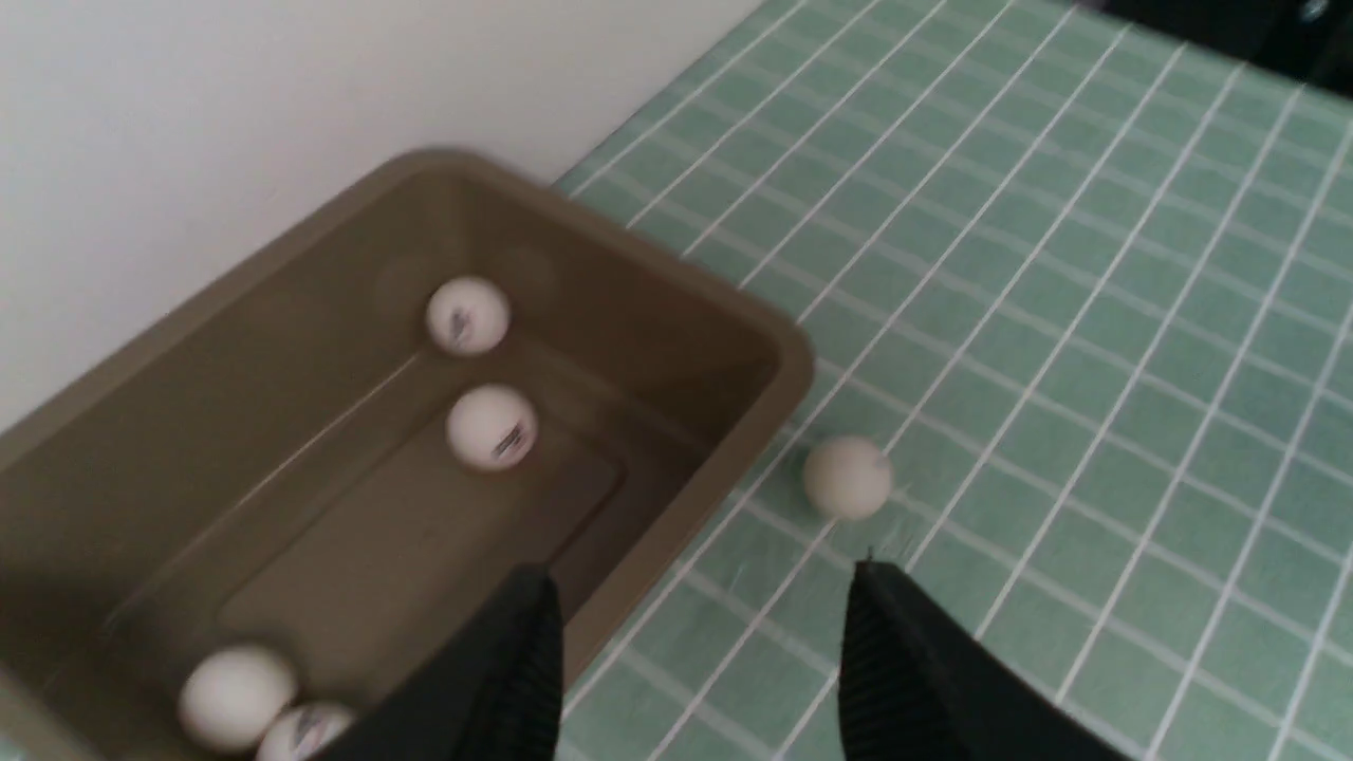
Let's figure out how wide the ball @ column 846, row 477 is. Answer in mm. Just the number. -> 41
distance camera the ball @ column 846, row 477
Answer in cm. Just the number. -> 43.1
